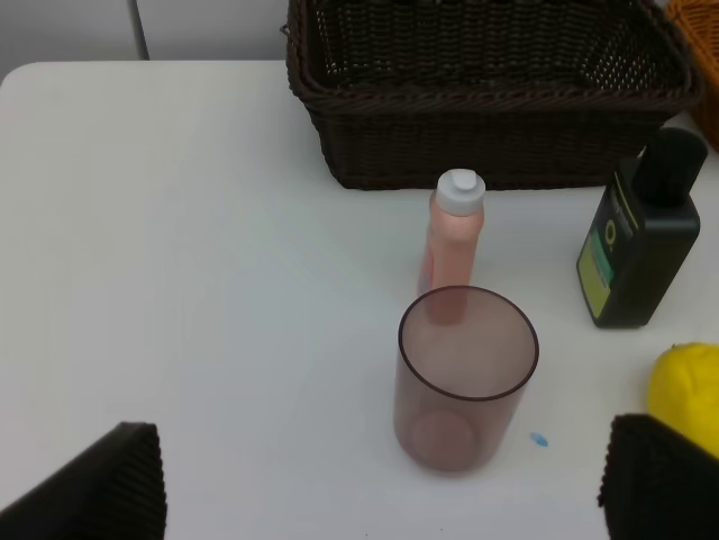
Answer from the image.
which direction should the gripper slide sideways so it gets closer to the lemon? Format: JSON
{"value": "right"}
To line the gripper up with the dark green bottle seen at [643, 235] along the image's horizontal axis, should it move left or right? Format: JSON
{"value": "right"}
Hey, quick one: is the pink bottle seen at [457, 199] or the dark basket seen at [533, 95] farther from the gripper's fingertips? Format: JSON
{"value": "dark basket"}
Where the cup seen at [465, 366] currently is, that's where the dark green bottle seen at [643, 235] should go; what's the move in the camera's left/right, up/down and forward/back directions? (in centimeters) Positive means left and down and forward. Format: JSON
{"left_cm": 10.5, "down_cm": 7.3, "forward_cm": -2.0}
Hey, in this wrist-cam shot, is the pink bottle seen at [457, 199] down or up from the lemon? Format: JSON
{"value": "up"}
